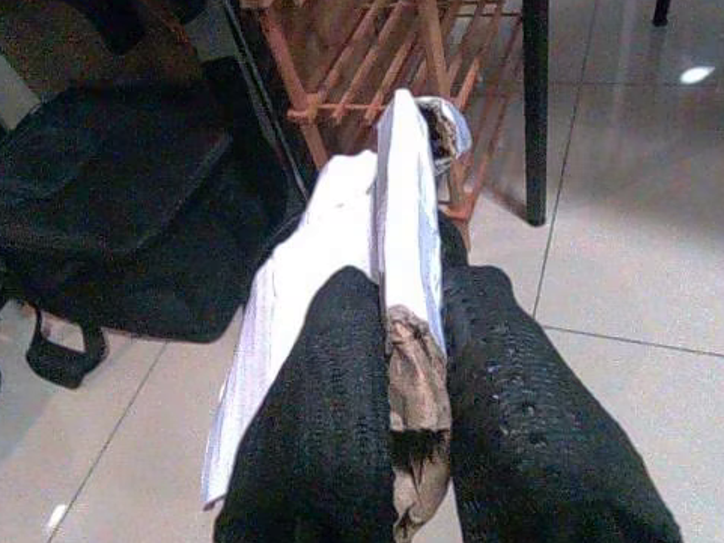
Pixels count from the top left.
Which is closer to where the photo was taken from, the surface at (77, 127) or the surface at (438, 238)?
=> the surface at (438, 238)
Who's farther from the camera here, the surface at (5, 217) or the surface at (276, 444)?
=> the surface at (5, 217)
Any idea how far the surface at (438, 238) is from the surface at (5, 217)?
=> approx. 1.013m
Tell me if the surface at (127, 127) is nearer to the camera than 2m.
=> yes
